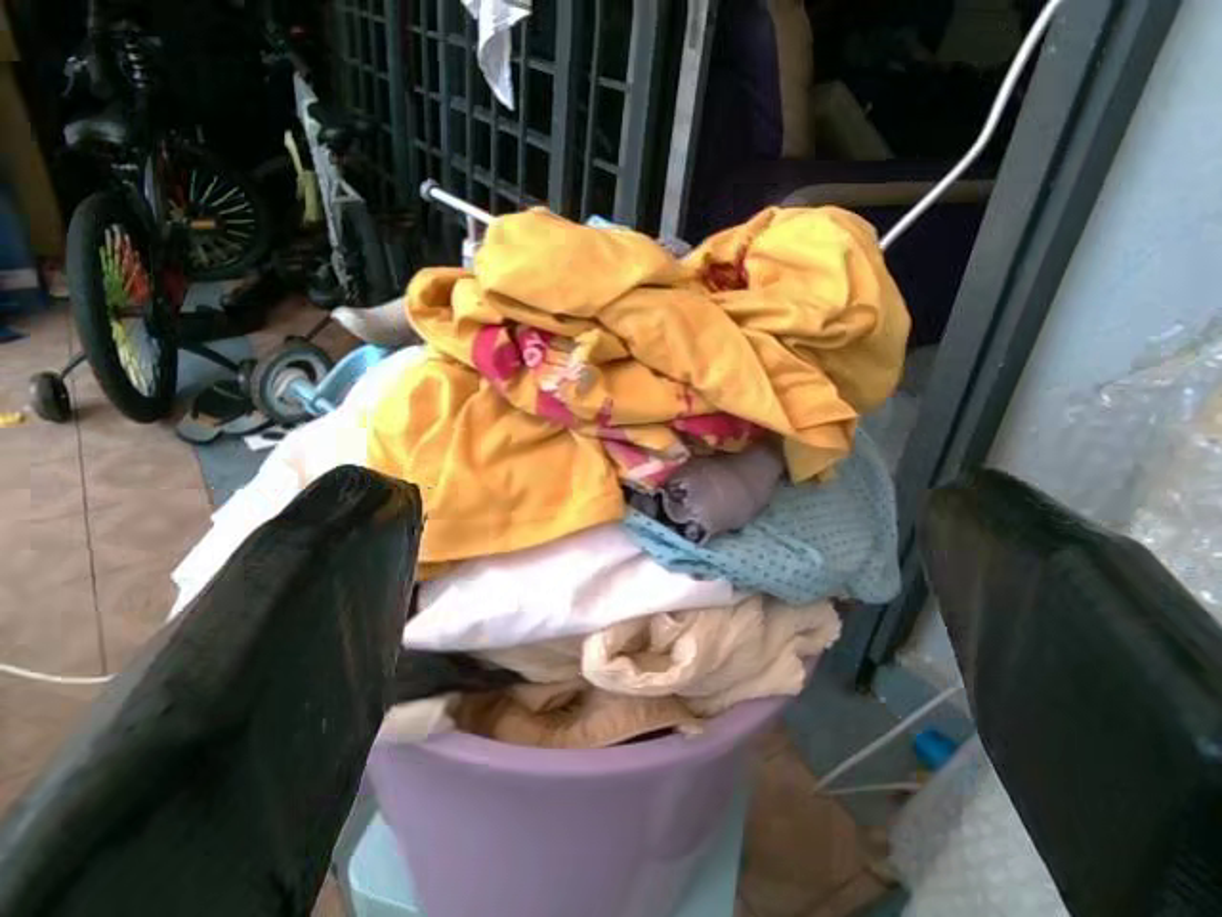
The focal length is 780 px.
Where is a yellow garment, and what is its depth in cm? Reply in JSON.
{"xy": [774, 329], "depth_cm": 37.2}
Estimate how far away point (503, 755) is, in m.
0.354
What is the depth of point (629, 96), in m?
1.367
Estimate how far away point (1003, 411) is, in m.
0.921
